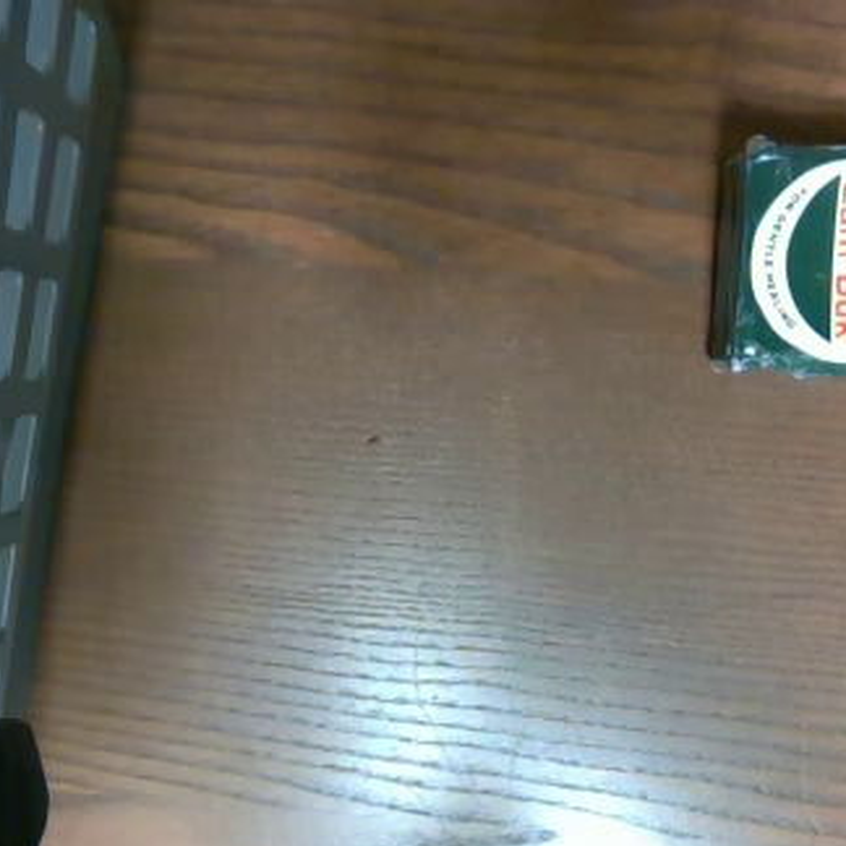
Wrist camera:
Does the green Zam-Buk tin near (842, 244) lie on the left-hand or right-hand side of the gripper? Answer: right
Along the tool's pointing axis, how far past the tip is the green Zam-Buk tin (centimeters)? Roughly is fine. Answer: 17 centimetres
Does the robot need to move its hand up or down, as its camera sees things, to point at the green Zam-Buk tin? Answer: up
